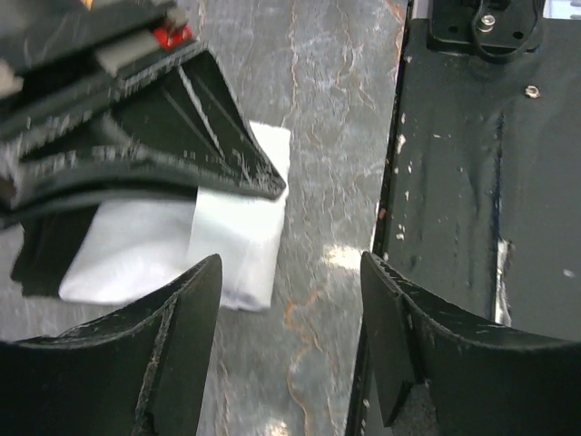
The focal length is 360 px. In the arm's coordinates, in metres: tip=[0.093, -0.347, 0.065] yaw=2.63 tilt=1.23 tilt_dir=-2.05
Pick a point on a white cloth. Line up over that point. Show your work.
White cloth: at (140, 244)
Where the gripper would land: (301, 285)
Offset right in the image ~ -0.088 m
Offset up in the image ~ 0.020 m
Image right, in the arm's axes = (cos(yaw), sin(yaw)) = (cos(2.63), sin(2.63)) = (-0.872, 0.490)
Image up, in the arm's axes = (-sin(yaw), cos(yaw)) = (-0.490, -0.872)
Move = offset right * image right + offset up * image up = -0.088 * (-0.872, 0.490) + 0.020 * (-0.490, -0.872) = (0.067, -0.061) m
Goal = tip + move = (0.093, -0.347) + (0.067, -0.061) = (0.160, -0.408) m
Distance to move = sqrt(0.067**2 + (-0.061)**2) = 0.091 m
Lined up already (within 0.02 m)? 0.091 >= 0.02, so no
